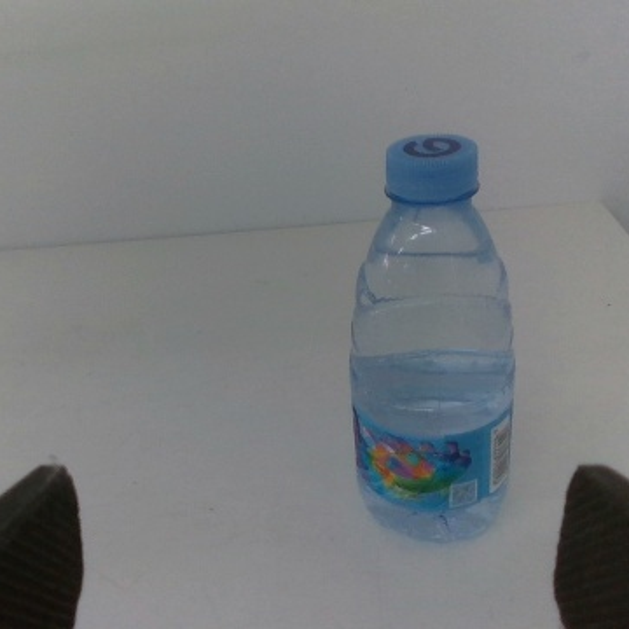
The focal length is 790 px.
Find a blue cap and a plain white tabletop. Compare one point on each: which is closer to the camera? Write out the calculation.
Blue cap: pixel (432, 172), depth ~ 25.1 cm
Plain white tabletop: pixel (69, 385), depth ~ 46.5 cm
Depths: 25.1 < 46.5
Answer: blue cap
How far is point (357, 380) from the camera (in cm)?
30.6
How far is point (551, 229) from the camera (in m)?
0.586
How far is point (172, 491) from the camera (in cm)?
37.8
